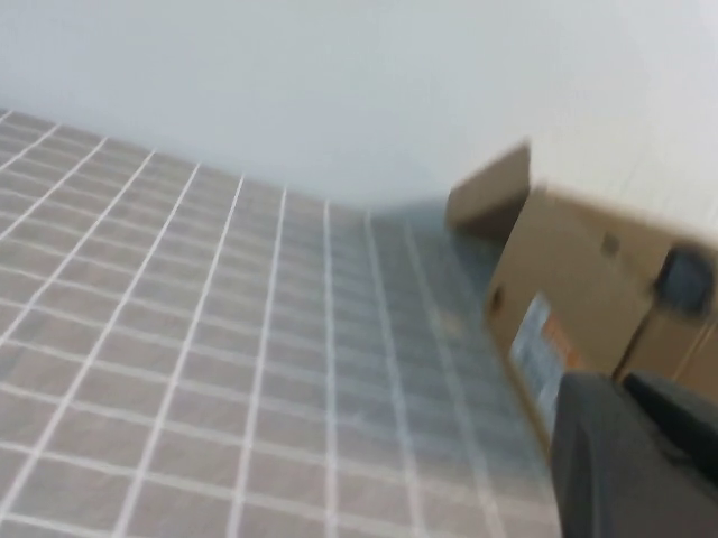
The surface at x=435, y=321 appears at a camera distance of 58.5 centimetres.
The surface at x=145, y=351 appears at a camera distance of 41.7 centimetres.
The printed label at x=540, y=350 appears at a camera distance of 50.7 centimetres.
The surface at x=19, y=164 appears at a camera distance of 60.1 centimetres.
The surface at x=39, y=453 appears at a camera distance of 32.2 centimetres.
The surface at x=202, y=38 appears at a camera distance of 68.9 centimetres.
